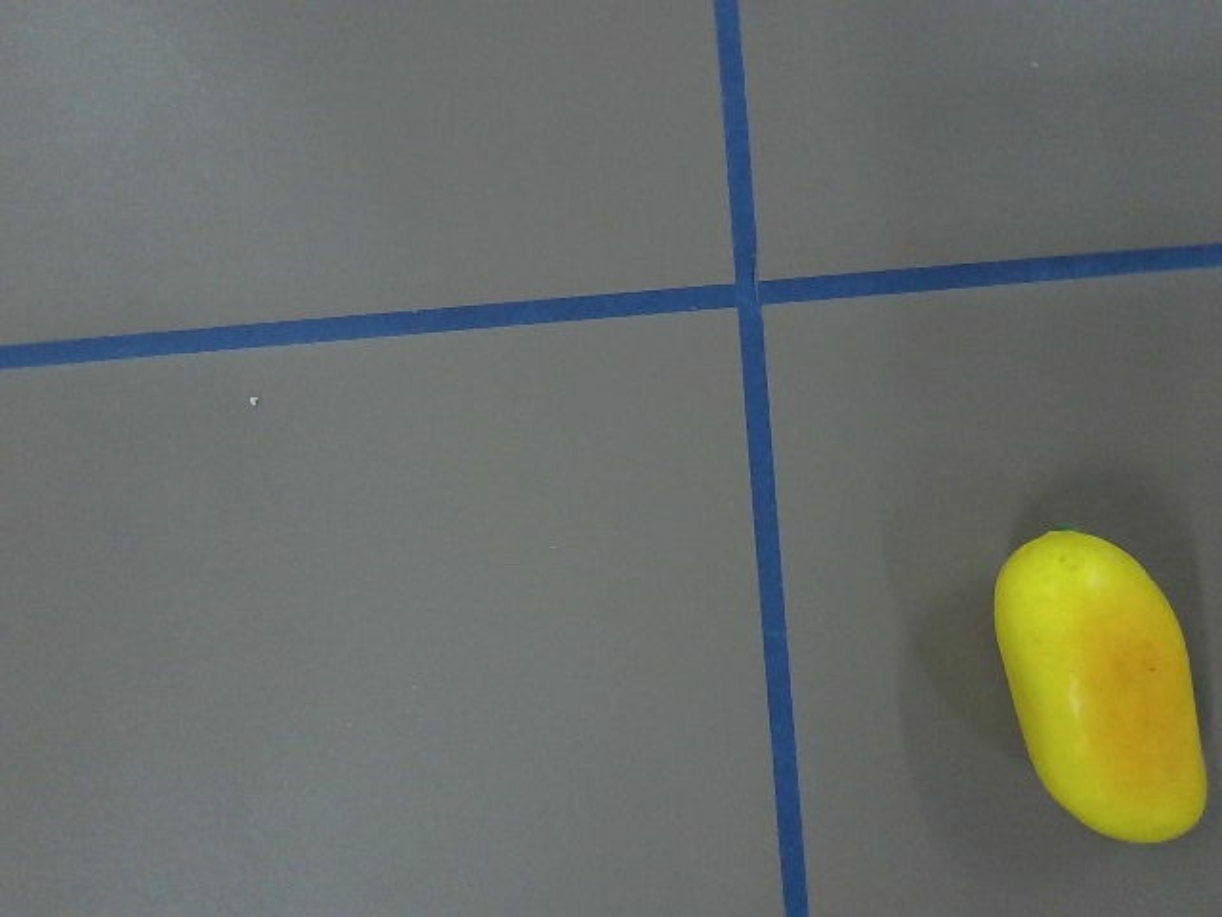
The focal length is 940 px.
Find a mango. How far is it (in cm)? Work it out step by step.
Pixel: (1102, 684)
Edges: (1061, 530), (1145, 843)
Span in pixels = sqrt((1145 - 1061)^2 + (843 - 530)^2) = 324 px
Physical span: about 11.5 cm
Distance = focal length * physical span / span in pixels = 940 * 11.5 / 324 = 33.4 cm
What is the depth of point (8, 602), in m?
0.385
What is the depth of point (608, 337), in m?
0.383
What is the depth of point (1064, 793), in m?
0.338
